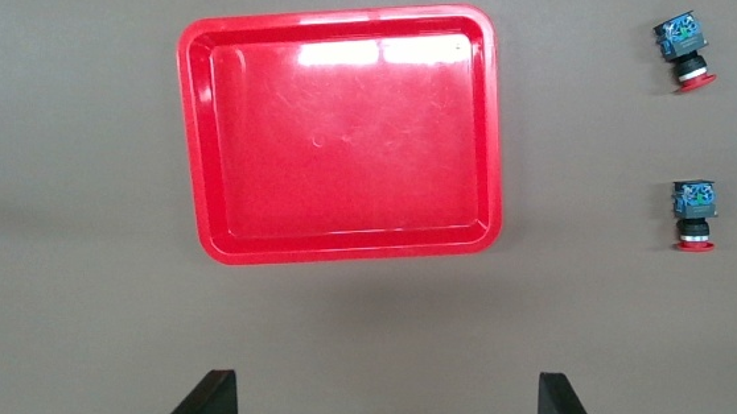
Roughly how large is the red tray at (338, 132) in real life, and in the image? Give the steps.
Physical span ≈ 33.7 cm
Edges: (188, 144), (499, 127)
Span in the image = √((499 − 188)² + (144 − 127)²) = 311 px
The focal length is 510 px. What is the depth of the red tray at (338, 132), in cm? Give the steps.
Depth = focal length × physical span / span in the image = 510 × 33.7 / 311 = 55.3 cm
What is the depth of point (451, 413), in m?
0.65
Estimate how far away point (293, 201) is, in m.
0.60
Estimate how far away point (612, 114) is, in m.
0.58
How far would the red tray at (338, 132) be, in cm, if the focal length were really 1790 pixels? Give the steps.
Depth = focal length × physical span / span in the image = 1790 × 33.7 / 311 = 194.0 cm
